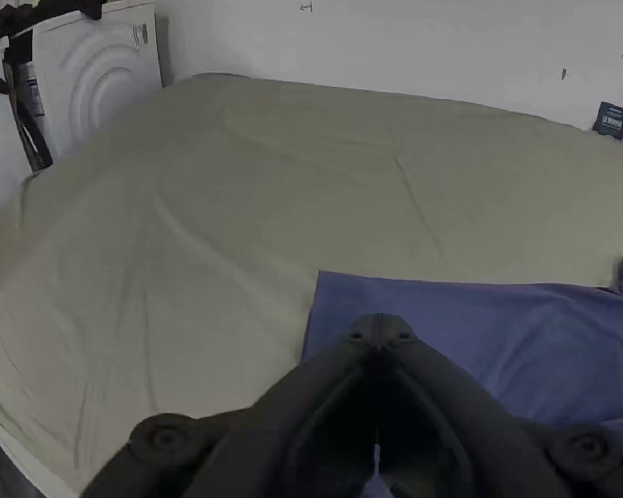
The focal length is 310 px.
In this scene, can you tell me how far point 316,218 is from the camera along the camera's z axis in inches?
16.81

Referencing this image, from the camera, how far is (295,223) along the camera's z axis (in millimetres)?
422

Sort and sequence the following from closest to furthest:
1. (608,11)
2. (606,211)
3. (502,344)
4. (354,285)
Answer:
(502,344), (354,285), (606,211), (608,11)

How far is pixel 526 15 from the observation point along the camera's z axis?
24.27 inches

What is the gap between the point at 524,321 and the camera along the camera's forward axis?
27.5cm

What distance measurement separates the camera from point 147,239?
0.407 meters

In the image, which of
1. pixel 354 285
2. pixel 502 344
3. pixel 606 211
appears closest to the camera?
pixel 502 344

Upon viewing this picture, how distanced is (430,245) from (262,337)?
0.782ft

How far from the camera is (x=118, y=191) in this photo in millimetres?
487

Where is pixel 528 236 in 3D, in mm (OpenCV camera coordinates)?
(324, -8, 382)

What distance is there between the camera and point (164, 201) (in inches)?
18.25

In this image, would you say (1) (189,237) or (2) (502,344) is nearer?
(2) (502,344)

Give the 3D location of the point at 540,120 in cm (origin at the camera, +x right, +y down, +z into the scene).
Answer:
(77.1, -41.9, 76.4)

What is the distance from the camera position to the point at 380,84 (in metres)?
0.954

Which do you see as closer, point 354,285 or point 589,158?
point 354,285

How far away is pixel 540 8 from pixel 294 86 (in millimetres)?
908

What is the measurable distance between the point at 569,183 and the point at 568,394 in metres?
0.503

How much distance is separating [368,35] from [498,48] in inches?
18.30

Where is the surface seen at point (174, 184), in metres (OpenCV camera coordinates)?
(-0.238, -0.099, 0.494)

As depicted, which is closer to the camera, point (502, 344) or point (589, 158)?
point (502, 344)

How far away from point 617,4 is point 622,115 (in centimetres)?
48.2

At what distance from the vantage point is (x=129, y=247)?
1.305 feet

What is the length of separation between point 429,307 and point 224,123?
0.606 m
